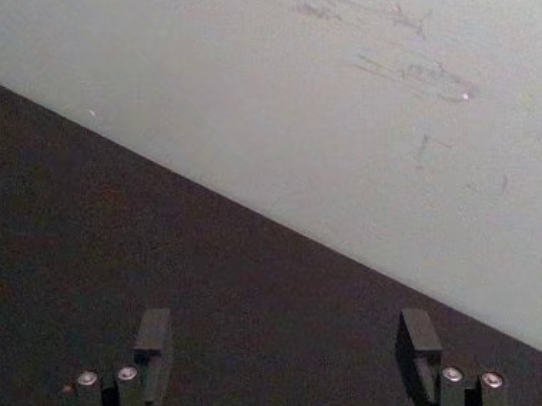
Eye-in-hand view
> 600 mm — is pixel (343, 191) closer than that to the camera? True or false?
True
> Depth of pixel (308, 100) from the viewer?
415 mm
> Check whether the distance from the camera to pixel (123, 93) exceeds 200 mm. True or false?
True
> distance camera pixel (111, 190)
414 mm
